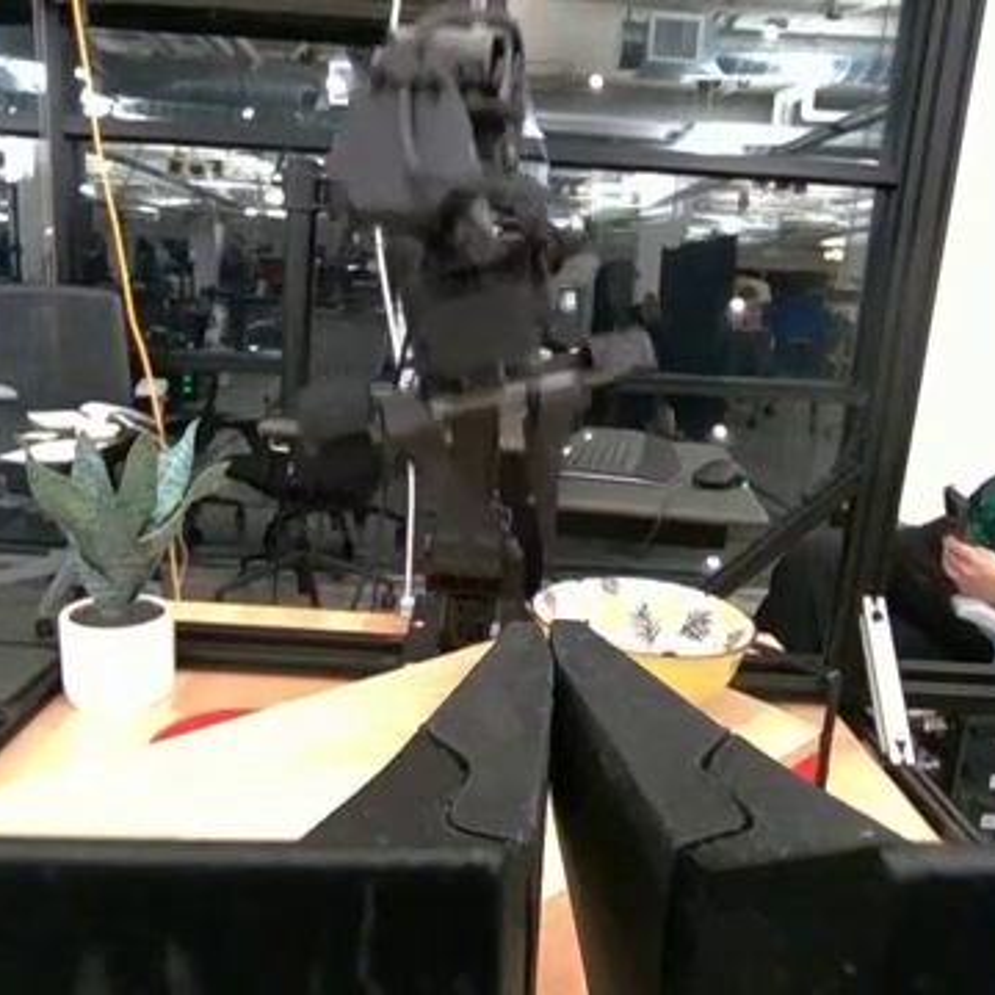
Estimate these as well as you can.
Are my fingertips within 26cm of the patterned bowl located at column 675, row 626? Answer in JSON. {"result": false}
